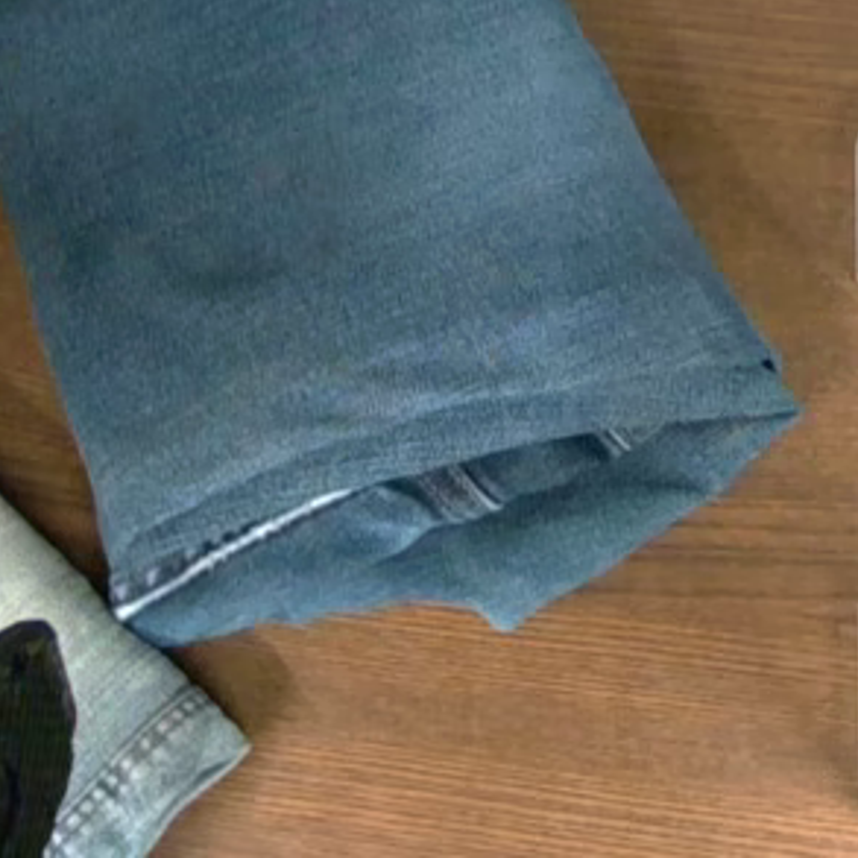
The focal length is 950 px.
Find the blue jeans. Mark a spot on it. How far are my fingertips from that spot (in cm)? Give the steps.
Where the fingertips would meet: pixel (529, 669), depth ~ 9.5 cm
Blue jeans: pixel (408, 355), depth ~ 25.5 cm
Forward = object depth - fingertip depth = 25.5 - 9.5 = 16.0 cm
Right of the fingertips ~ -3.4 cm
Down from the fingertips ~ -2.8 cm
Distance = sqrt(forward**2 + right**2 + down**2) = sqrt(16.0**2 + (-3.4)**2 + (-2.8)**2) = 16.6 cm
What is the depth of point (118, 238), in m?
0.276
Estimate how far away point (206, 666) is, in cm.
29.3
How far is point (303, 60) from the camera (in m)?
0.294
